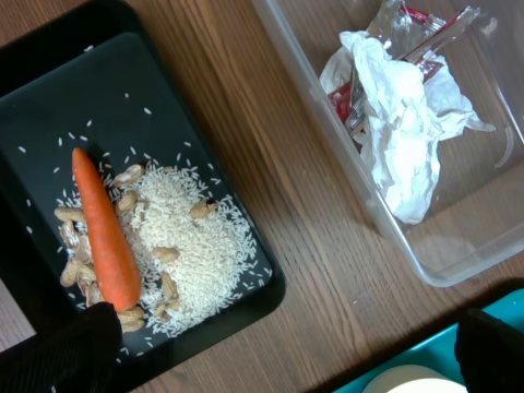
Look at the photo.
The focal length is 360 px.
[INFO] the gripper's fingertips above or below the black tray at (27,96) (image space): below
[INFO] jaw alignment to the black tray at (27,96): 21.6 centimeters to the left, then 1.9 centimeters up
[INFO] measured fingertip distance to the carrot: 23.1 centimeters
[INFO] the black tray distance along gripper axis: 22.6 centimeters
